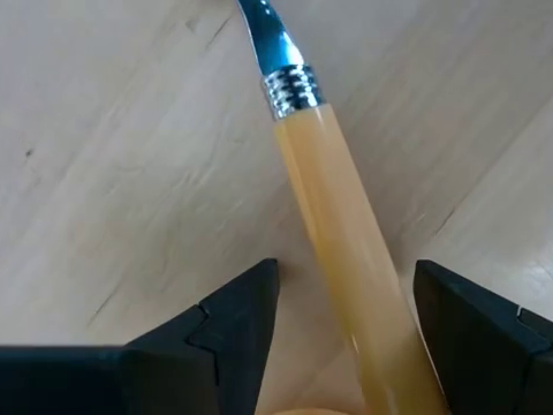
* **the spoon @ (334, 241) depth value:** 8.7 centimeters.
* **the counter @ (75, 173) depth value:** 10.7 centimeters.
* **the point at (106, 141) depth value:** 10.5 centimeters.
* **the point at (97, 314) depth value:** 11.5 centimeters.
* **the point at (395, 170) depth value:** 10.9 centimeters.
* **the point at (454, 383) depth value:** 7.9 centimeters.
